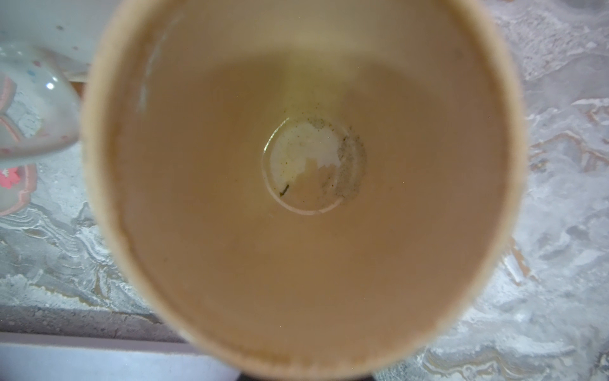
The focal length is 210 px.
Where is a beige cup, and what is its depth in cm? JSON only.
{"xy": [305, 147], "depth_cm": 12.4}
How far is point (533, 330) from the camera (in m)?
0.147
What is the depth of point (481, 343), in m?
0.149
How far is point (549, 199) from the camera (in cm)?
13.5
